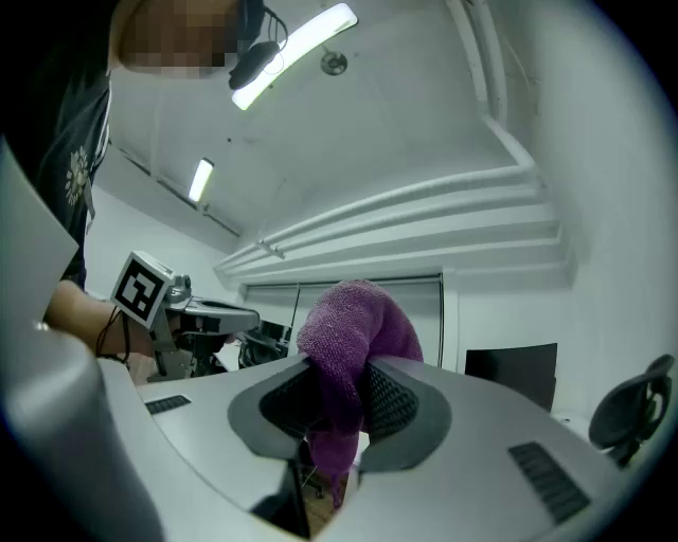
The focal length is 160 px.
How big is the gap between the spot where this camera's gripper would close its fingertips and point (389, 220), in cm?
108.8

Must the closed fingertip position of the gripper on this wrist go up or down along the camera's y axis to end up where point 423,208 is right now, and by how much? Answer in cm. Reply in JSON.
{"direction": "up", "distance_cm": 45.7}

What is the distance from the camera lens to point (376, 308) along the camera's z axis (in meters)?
0.100

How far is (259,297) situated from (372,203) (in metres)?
2.668

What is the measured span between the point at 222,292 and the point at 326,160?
139.03 inches

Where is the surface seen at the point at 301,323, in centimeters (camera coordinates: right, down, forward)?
(-52.5, 68.3, 194.1)

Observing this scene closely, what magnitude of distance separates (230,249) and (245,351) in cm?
374.4

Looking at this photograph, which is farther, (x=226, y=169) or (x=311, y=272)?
(x=226, y=169)

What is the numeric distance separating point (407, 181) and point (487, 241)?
1.036m

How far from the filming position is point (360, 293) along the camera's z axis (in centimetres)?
10.0

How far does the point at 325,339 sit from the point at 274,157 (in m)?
2.641

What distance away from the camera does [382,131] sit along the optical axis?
4.844ft

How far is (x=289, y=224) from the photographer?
2.420 meters

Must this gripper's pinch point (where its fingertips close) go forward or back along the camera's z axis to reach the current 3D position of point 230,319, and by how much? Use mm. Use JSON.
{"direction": "forward", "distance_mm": 81}

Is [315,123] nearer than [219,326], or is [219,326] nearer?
[219,326]

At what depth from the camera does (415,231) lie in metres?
1.199

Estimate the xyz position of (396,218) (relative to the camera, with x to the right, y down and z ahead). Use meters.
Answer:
(0.371, -0.353, 1.033)

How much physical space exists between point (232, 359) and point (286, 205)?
2552 mm

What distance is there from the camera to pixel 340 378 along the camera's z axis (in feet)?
0.246

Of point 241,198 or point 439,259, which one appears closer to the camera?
point 439,259

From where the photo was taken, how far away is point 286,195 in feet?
8.275

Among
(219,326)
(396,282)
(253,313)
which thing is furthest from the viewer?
(396,282)

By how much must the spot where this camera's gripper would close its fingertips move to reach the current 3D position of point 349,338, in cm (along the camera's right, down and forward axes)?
(1.1, -1.5, -2.1)

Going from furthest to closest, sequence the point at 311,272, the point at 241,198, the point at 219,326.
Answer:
1. the point at 241,198
2. the point at 311,272
3. the point at 219,326

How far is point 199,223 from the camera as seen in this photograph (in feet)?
9.515

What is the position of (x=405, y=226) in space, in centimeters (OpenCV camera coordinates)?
(53.0, -37.3, 127.2)

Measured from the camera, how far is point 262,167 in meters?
2.061
